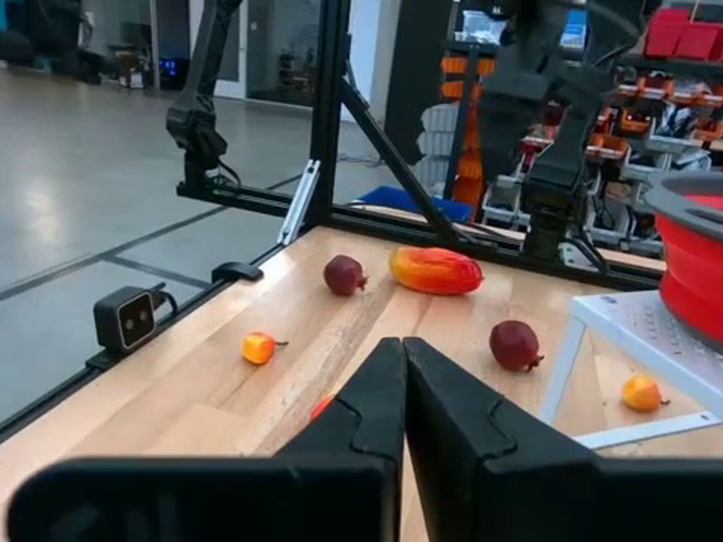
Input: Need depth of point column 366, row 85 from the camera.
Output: 509.4 cm
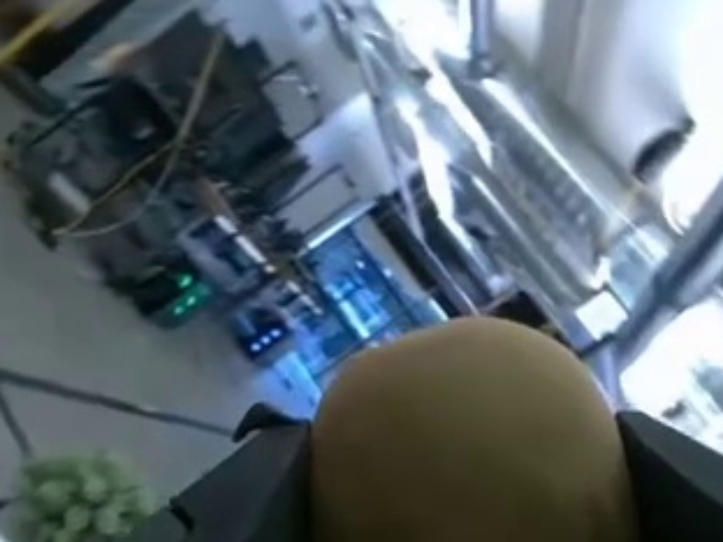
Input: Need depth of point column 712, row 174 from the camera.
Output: 367.6 cm
